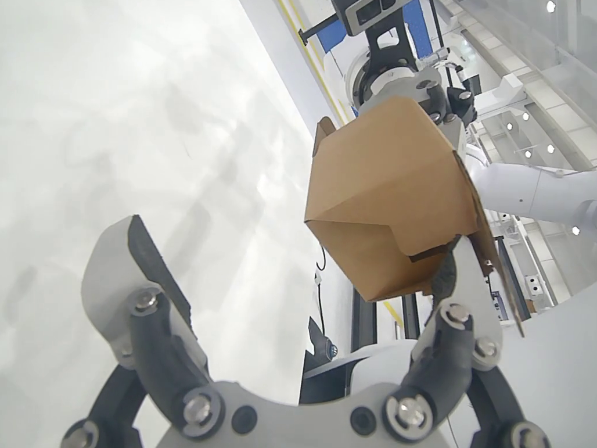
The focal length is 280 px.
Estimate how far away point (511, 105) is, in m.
5.365
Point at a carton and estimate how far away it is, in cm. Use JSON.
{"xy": [383, 204], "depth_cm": 12.7}
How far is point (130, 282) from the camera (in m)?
0.076
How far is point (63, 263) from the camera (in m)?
0.170
